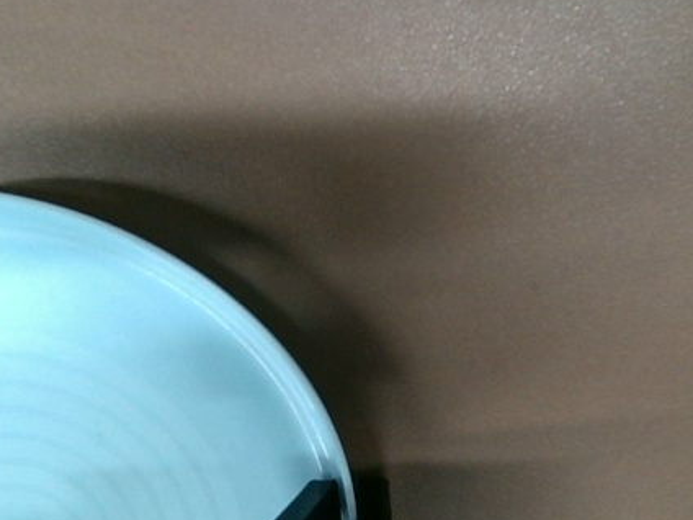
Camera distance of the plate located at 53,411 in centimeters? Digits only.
15.8

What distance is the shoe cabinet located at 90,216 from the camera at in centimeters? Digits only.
not in view

